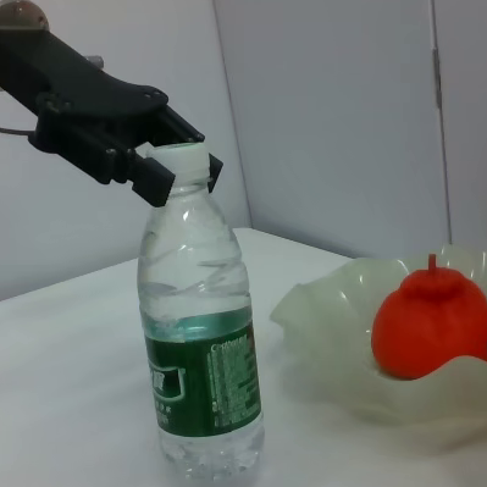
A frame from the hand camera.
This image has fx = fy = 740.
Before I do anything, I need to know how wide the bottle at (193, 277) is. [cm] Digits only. 6.1
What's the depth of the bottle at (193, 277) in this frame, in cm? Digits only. 39.1
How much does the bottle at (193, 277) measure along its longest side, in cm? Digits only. 19.0
